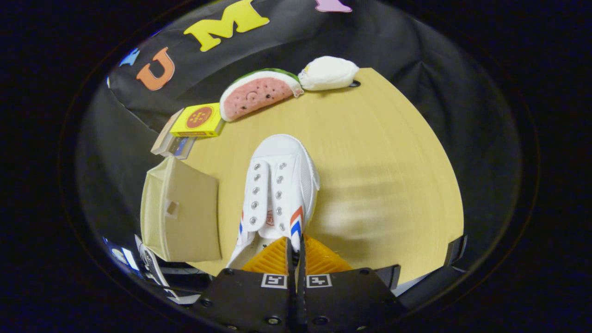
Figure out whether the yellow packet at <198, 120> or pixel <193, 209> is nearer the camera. pixel <193, 209>
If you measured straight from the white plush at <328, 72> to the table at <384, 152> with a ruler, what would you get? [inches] roughly 12.1 in
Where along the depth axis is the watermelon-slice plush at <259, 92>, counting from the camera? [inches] roughly 15.7 in
